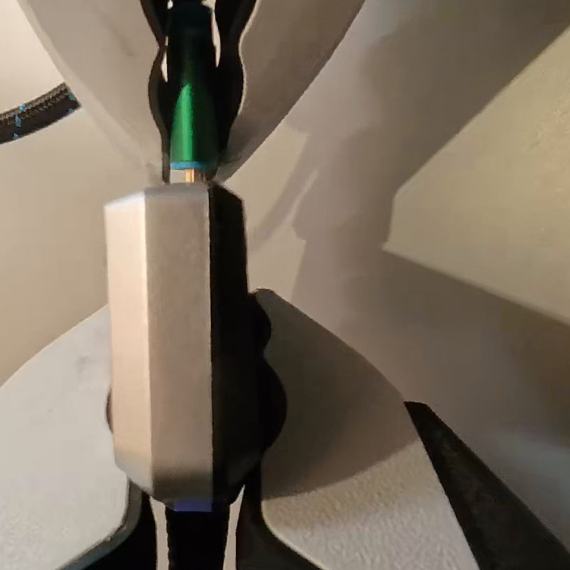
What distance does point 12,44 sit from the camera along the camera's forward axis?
297mm

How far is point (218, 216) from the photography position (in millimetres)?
71

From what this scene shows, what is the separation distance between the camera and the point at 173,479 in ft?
0.208

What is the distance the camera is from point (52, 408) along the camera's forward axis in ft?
0.284

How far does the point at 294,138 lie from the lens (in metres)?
0.187

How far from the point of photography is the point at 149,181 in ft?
0.756

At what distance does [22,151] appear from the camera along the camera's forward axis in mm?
295

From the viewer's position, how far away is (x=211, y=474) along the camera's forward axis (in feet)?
0.211

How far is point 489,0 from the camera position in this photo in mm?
153
